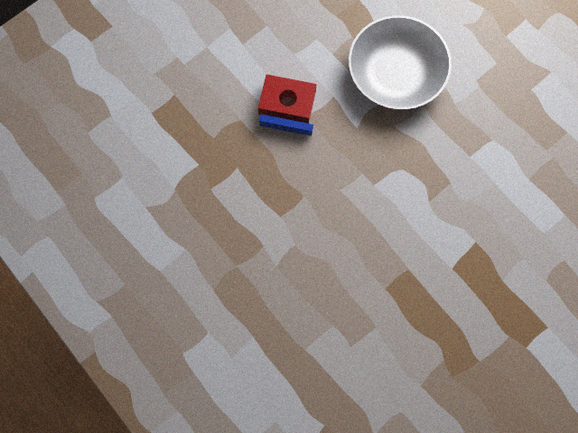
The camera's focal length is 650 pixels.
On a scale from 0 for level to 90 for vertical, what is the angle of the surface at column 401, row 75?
~0°
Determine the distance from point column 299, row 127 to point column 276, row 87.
~6cm
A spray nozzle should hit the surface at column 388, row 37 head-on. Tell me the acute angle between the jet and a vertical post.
~36°
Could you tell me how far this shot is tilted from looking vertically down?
~14°
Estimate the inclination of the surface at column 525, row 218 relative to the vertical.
~90°
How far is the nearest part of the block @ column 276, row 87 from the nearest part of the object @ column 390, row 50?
~5cm
